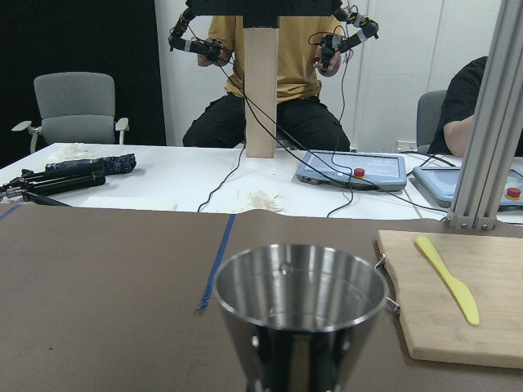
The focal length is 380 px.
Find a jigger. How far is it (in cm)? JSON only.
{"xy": [302, 339], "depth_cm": 17.6}
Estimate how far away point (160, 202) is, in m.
0.916
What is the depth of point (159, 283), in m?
0.494
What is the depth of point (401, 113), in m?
2.394
